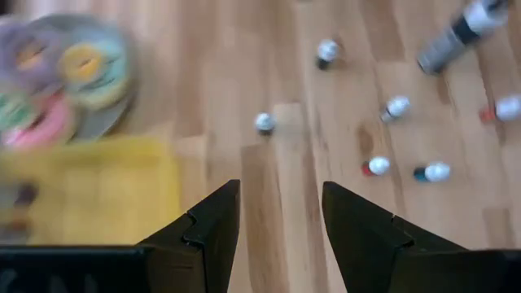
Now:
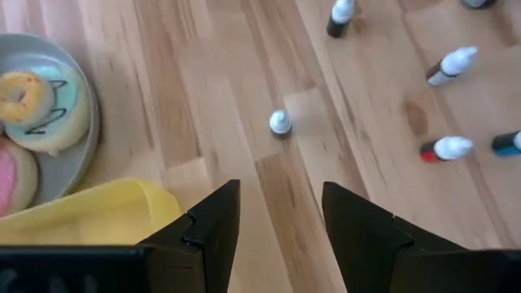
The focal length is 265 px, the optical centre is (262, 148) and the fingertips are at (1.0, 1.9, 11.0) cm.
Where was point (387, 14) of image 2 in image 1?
[363, 60]
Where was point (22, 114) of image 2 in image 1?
[81, 75]
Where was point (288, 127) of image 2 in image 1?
[270, 127]
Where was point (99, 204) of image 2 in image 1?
[119, 157]
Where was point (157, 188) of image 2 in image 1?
[165, 153]
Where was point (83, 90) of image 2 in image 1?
[127, 68]
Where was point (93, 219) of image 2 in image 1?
[112, 168]
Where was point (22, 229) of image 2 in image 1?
[57, 164]
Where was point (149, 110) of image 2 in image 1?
[173, 92]
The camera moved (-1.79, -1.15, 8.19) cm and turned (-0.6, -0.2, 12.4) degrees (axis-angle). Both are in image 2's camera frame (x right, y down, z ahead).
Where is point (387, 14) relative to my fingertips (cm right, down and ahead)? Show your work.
Same point in image 1: (363, 60)
Lens distortion: small
Corrected for the turn = (363, 60) rotated by (0.6, 0.2, -12.4) degrees = (343, 37)
Parallax in x = 343 − 387 = -44 px
Pixels from centre = 343 − 262 = 81 px
Depth = (focal length × move right − pixels from centre × move ahead) / parallax = (265 × (-1.79) − 81 × 8.19) / (-44) = (-474.35 − 663.39) / (-44) = -1137.74 / (-44) = 25.9 cm
Right of the camera ≈ 12.4 cm
Down from the camera ≈ -13.4 cm
Offset = (right, down, depth) − fingertips = (12.4, -13.4, 25.9) − (1.0, 1.9, 11.0) = (11.4, -15.3, 14.9) cm
Between the fingers? no
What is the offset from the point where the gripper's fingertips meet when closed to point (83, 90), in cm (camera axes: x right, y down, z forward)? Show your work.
Same point in image 1: (127, 68)
Lens distortion: small
Corrected for the turn = (127, 68) rotated by (0.6, 0.2, -12.4) degrees = (113, 96)
Parallax in x = 113 − 83 = 30 px
Pixels from centre = 113 − 262 = -149 px
Depth = (focal length × move right − pixels from centre × move ahead) / parallax = (265 × (-1.79) − (-149) × 8.19) / 30 = (-474.35 − (-1220.31)) / 30 = 745.96 / 30 = 24.9 cm
Right of the camera ≈ -17.1 cm
Down from the camera ≈ -5.5 cm
Offset = (right, down, depth) − fingertips = (-17.1, -5.5, 24.9) − (1.0, 1.9, 11.0) = (-18.1, -7.4, 13.9) cm
Between the fingers? no
